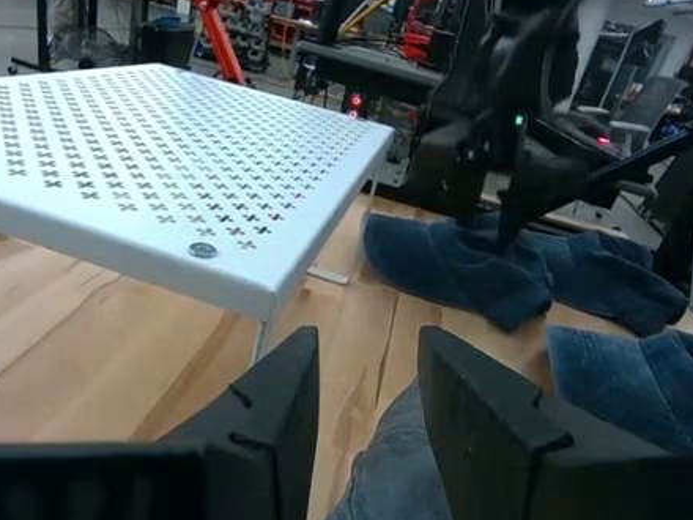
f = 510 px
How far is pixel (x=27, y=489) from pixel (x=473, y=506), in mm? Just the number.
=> 64
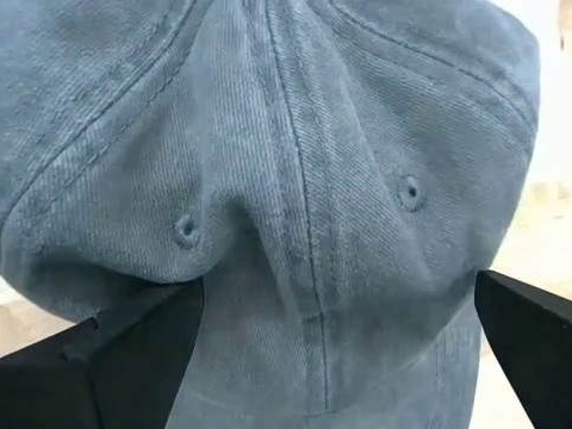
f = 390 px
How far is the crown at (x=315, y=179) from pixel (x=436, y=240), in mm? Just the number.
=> 40
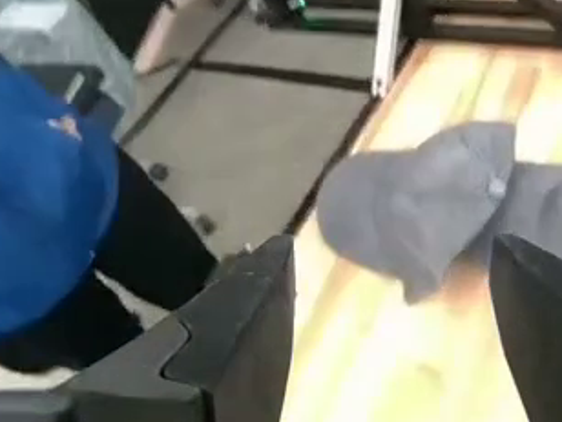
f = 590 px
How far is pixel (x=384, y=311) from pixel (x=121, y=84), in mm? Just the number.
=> 2278
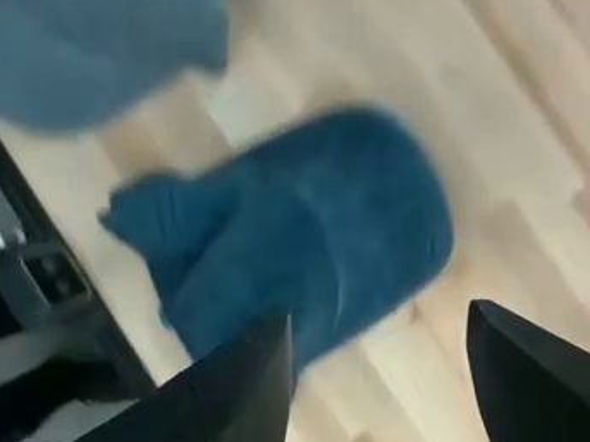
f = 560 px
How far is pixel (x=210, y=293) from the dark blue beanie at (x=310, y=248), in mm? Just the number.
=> 71
